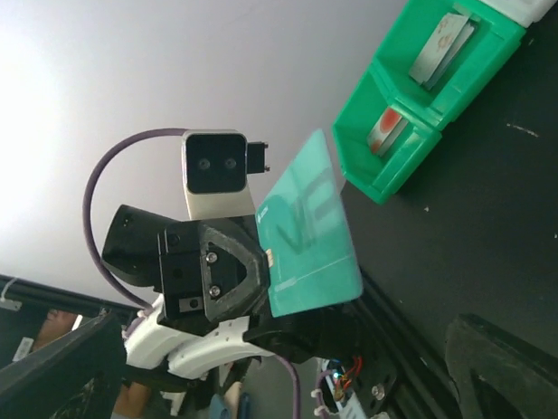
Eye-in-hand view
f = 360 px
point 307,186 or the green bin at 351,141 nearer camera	Point 307,186
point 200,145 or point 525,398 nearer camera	Point 525,398
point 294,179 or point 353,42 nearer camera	Point 294,179
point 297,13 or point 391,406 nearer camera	Point 391,406
